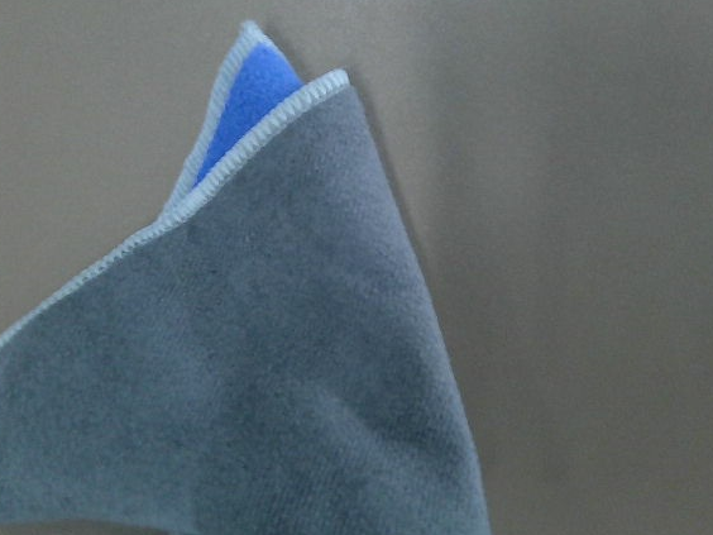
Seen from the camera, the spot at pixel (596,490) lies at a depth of 17.7 cm.
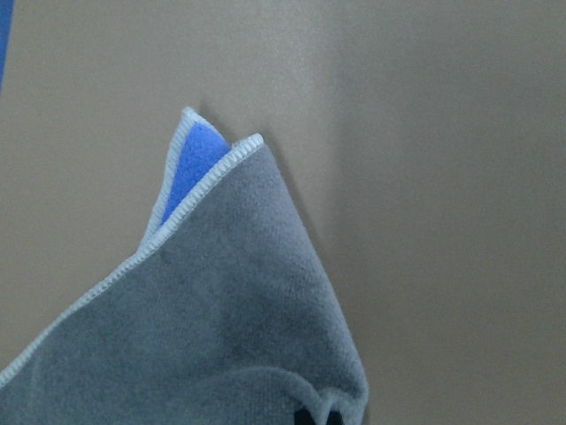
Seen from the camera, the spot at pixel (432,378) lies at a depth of 17.8 cm.
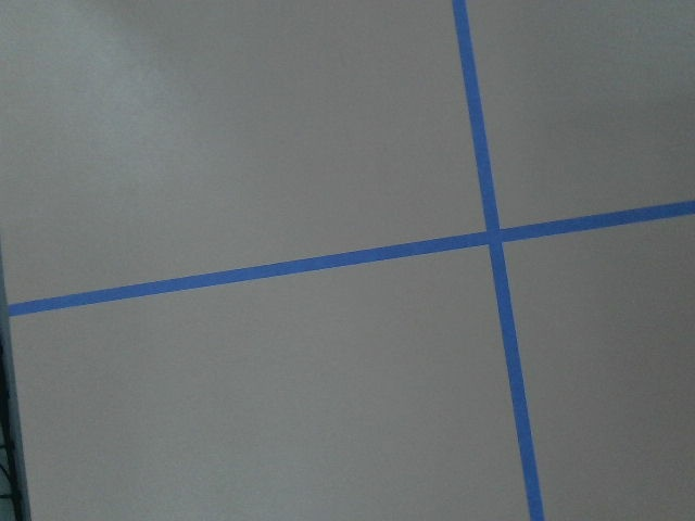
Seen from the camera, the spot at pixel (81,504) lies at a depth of 41.0 cm.
